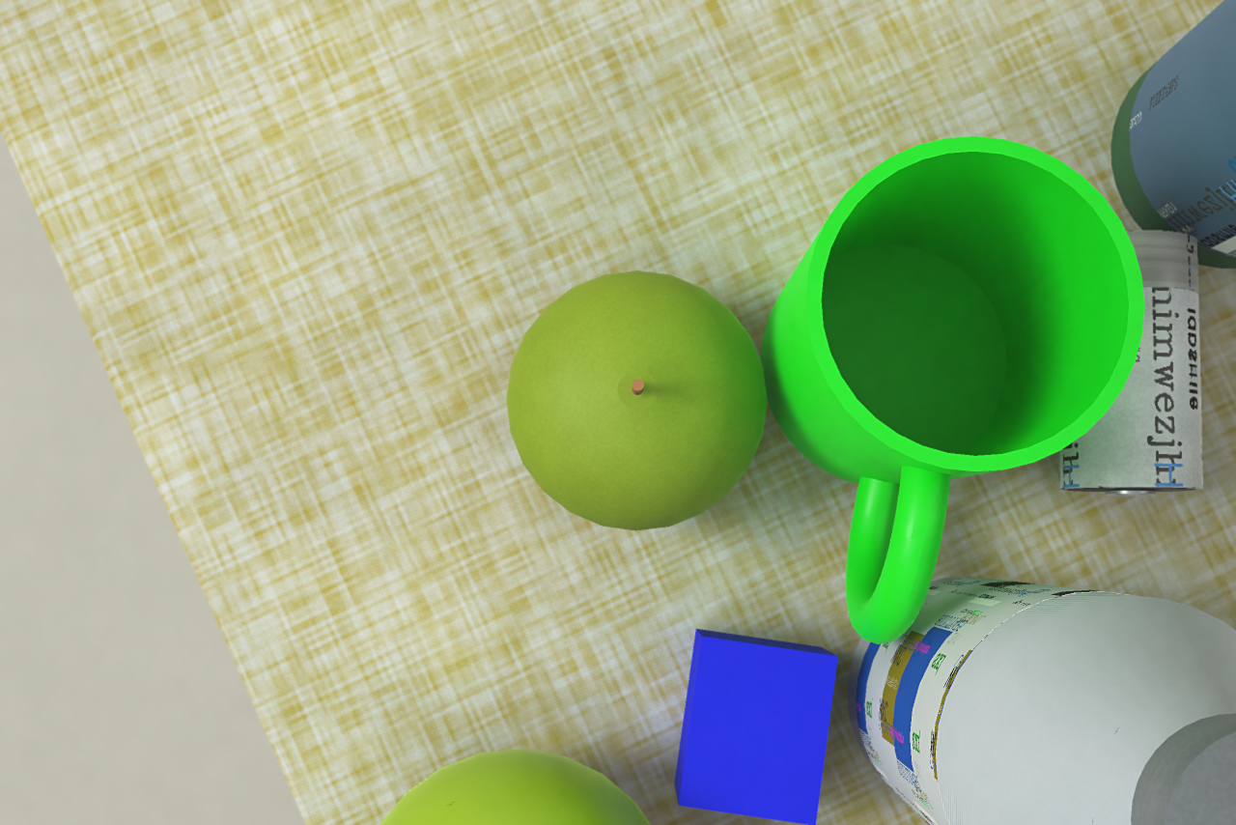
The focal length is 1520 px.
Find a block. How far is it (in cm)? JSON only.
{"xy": [755, 726], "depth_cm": 35.2}
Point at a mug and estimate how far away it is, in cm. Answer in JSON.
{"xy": [947, 344], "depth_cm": 38.6}
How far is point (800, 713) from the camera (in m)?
0.35
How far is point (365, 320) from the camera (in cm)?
39.1
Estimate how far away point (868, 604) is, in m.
0.32
